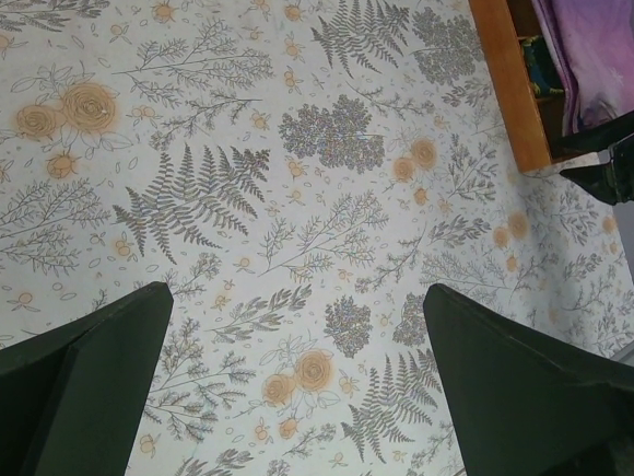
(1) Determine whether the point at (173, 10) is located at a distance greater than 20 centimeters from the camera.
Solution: Yes
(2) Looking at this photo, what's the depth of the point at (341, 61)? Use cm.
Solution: Approximately 48 centimeters
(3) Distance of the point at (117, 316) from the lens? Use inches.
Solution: Approximately 4 inches
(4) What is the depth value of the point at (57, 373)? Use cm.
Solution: Approximately 8 centimeters
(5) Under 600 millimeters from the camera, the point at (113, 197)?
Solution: Yes
